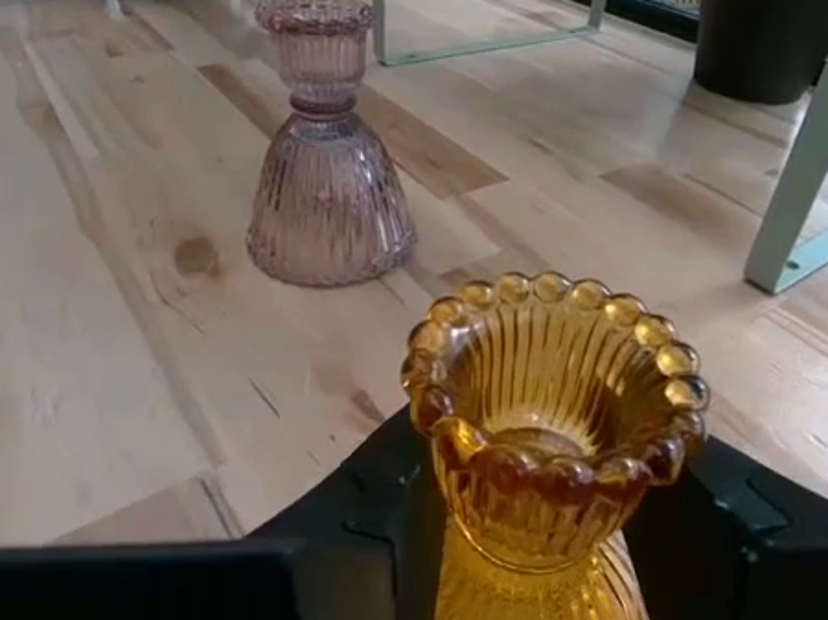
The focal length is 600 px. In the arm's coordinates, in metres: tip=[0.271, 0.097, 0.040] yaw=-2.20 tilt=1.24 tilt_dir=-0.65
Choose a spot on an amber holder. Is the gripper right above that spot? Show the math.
Amber holder: pixel (552, 429)
Where the gripper would land: (537, 415)
Offset right in the image ≈ 0.002 m
Offset up in the image ≈ -0.005 m
Image right, in the arm's axes = (cos(yaw), sin(yaw)) = (cos(-2.20), sin(-2.20)) = (-0.589, -0.808)
Image up, in the arm's axes = (-sin(yaw), cos(yaw)) = (0.808, -0.589)
Move = offset right × image right + offset up × image up = 0.002 × (-0.589, -0.808) + (-0.005) × (0.808, -0.589) = (-0.005, 0.001) m
Target = tip + move = (0.271, 0.097) + (-0.005, 0.001) = (0.266, 0.098) m
Distance to move = √((-0.005)² + 0.001²) = 0.005 m
Lined up (within 0.02 m)? 0.005 < 0.02, so yes
